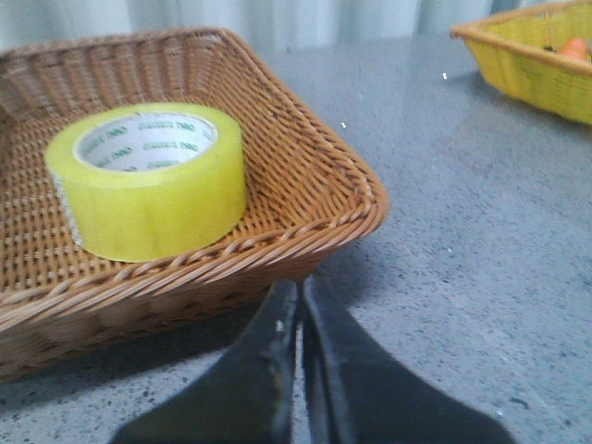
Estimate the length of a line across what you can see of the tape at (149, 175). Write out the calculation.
Real span ≈ 10.2 cm
Edge pixels: (61, 200), (242, 159)
Apparent span = √((242 - 61)² + (200 - 159)²) = 186 px
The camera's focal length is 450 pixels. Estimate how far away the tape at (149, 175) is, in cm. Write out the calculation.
Distance = focal length × real span / apparent span = 450 × 10.2 / 186 = 24.7 cm
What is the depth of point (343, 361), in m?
0.073
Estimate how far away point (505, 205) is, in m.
0.331
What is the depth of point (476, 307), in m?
0.252
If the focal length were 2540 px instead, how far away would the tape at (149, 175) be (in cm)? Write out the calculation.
Distance = focal length × real span / apparent span = 2540 × 10.2 / 186 = 139.3 cm
